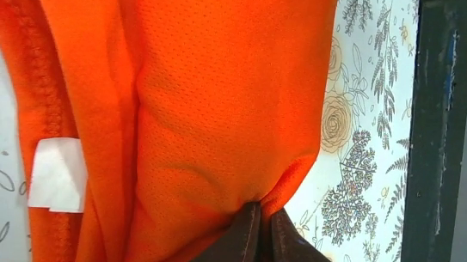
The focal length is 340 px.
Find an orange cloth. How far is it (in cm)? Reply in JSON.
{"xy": [184, 70], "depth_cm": 9.7}
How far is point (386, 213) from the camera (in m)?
0.285
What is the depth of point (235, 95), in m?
0.104
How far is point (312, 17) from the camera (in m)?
0.114
